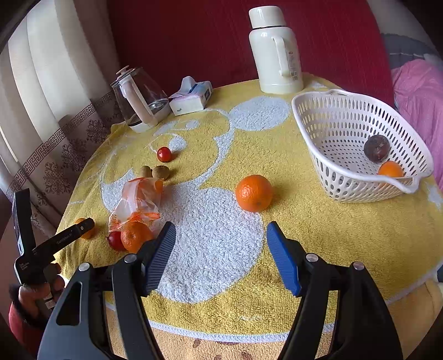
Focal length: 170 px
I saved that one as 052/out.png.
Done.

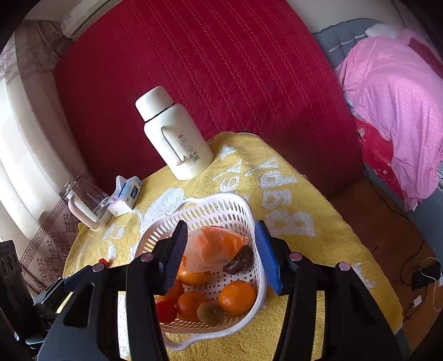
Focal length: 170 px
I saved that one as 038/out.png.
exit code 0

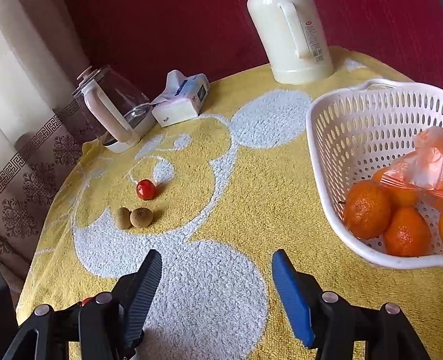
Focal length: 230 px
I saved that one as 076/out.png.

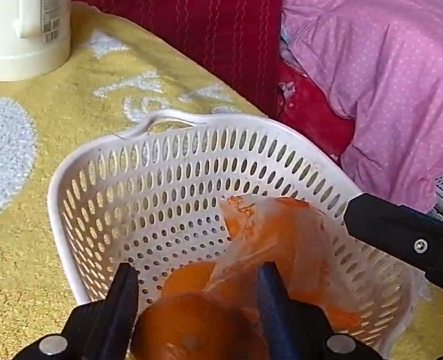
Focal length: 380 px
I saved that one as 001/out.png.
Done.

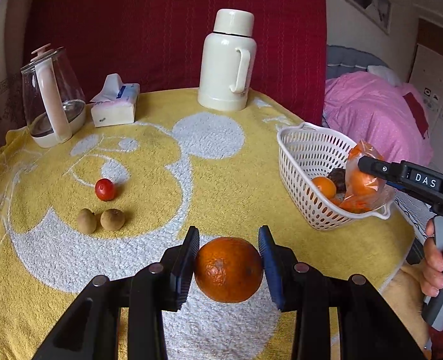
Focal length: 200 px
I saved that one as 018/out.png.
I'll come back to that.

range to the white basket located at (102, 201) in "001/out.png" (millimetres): 209
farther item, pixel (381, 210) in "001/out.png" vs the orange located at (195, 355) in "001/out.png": pixel (381, 210) in "001/out.png"
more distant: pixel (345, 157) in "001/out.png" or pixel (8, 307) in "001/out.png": pixel (345, 157) in "001/out.png"
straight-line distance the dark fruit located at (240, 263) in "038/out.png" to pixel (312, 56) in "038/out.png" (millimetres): 1093
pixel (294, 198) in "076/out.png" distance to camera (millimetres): 206
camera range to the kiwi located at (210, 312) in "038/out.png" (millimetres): 132
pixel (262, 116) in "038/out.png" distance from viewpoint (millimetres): 839
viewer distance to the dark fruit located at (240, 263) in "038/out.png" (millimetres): 175
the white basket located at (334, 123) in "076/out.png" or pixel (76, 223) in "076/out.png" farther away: pixel (76, 223) in "076/out.png"
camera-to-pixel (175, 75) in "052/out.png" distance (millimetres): 849
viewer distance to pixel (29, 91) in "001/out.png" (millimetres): 319
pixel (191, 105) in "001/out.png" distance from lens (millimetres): 360
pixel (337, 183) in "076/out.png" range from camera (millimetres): 167
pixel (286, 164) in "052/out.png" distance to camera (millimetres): 214
